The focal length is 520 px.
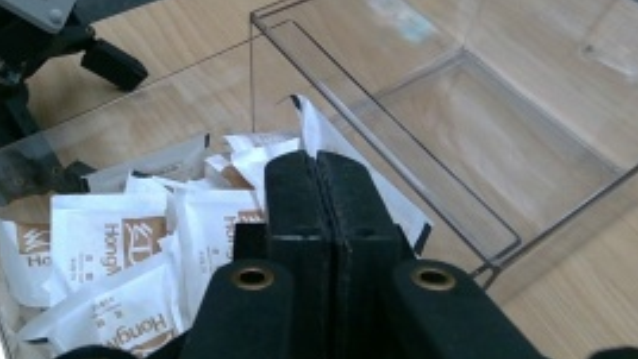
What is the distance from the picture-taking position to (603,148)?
0.353m

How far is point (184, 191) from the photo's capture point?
0.227 metres

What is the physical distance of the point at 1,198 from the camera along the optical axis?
22.4 centimetres

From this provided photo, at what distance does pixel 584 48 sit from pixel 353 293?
1.013ft

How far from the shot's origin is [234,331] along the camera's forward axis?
6.1 centimetres

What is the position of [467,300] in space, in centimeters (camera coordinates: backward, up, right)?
(-6.8, -1.5, 1.9)

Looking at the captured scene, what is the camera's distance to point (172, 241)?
21.9 cm

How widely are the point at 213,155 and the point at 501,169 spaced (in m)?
0.184

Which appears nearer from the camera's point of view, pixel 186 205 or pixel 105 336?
pixel 105 336

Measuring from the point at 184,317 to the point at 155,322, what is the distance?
11 millimetres

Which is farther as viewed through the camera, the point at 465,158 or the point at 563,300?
the point at 465,158

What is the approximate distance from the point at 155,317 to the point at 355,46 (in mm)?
199

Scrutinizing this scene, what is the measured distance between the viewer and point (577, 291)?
296 millimetres

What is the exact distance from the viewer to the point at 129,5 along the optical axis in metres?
1.381

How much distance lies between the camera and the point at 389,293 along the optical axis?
7.3 centimetres

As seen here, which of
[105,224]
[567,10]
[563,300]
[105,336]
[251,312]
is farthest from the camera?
[567,10]

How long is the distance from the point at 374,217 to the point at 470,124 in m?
0.293

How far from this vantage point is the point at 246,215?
23.3 centimetres

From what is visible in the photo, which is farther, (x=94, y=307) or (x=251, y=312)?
(x=94, y=307)

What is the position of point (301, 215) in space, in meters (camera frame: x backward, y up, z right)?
(-0.085, -0.006, -0.003)

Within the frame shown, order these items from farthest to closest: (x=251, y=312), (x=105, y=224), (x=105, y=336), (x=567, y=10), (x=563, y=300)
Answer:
(x=567, y=10), (x=563, y=300), (x=105, y=224), (x=105, y=336), (x=251, y=312)

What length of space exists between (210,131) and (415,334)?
23.3cm

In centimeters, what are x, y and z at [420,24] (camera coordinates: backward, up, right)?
(-34.6, 10.2, 6.6)
